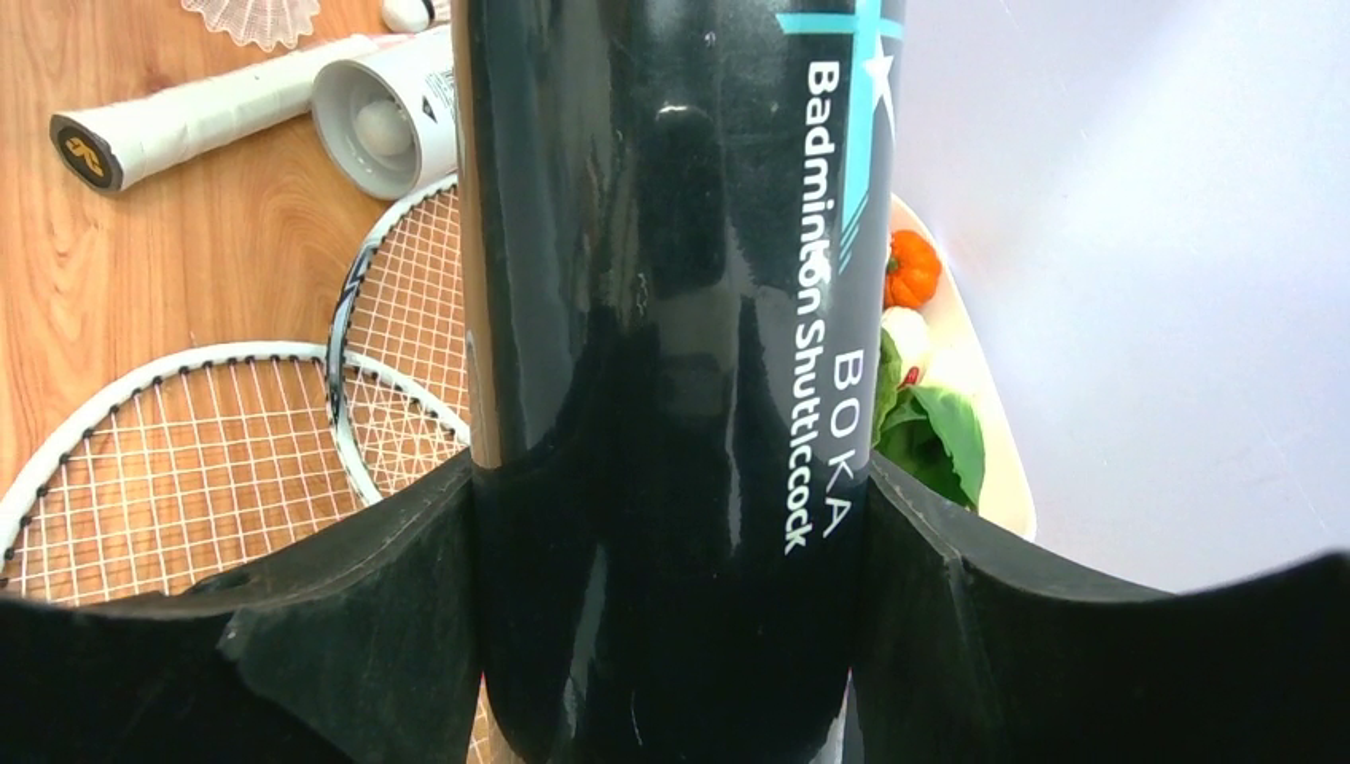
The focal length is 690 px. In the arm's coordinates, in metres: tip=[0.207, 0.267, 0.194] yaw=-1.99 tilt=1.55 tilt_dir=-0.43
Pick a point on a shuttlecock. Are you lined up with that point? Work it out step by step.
Shuttlecock: at (260, 31)
Spot straight below the gripper: (344, 643)
Offset right in the image ≈ -0.133 m
Offset up in the image ≈ 0.274 m
Image right, in the arm's axes = (cos(yaw), sin(yaw)) = (cos(-1.99), sin(-1.99)) = (-0.407, -0.913)
Image up, in the arm's axes = (-sin(yaw), cos(yaw)) = (0.913, -0.407)
Move = offset right × image right + offset up × image up = -0.133 × (-0.407, -0.913) + 0.274 × (0.913, -0.407) = (0.304, 0.010) m
Goal = tip + move = (0.207, 0.267) + (0.304, 0.010) = (0.511, 0.277) m
Distance to move = √(0.304² + 0.010²) = 0.304 m
Lined up (within 0.02 m)? 0.304 ≥ 0.02, so no
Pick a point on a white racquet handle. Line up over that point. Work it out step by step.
White racquet handle: at (124, 139)
Spot straight below the gripper: (344, 643)
Offset right in the image ≈ -0.140 m
Offset up in the image ≈ 0.150 m
Image right, in the arm's axes = (cos(yaw), sin(yaw)) = (cos(-1.99), sin(-1.99)) = (-0.407, -0.913)
Image up, in the arm's axes = (-sin(yaw), cos(yaw)) = (0.913, -0.407)
Move = offset right × image right + offset up × image up = -0.140 × (-0.407, -0.913) + 0.150 × (0.913, -0.407) = (0.194, 0.067) m
Goal = tip + move = (0.207, 0.267) + (0.194, 0.067) = (0.401, 0.334) m
Distance to move = √(0.194² + 0.067²) = 0.205 m
Already lined up (within 0.02 m)? 0.205 ≥ 0.02, so no
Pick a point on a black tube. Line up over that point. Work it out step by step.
Black tube: at (677, 131)
Spot straight below the gripper: (344, 643)
Offset right in the image ≈ -0.051 m, ignoring height (the point only appears right of the landing spot because of the viewpoint)
Offset up in the image ≈ -0.010 m, ignoring height (the point only appears above the landing spot because of the viewpoint)
Image right, in the arm's axes = (cos(yaw), sin(yaw)) = (cos(-1.99), sin(-1.99)) = (-0.407, -0.913)
Image up, in the arm's axes = (-sin(yaw), cos(yaw)) = (0.913, -0.407)
Move = offset right × image right + offset up × image up = -0.051 × (-0.407, -0.913) + (-0.010) × (0.913, -0.407) = (0.012, 0.051) m
Goal = tip + move = (0.207, 0.267) + (0.012, 0.051) = (0.219, 0.318) m
Distance to move = √(0.012² + 0.051²) = 0.052 m
Already lined up (within 0.02 m)? 0.052 ≥ 0.02, so no
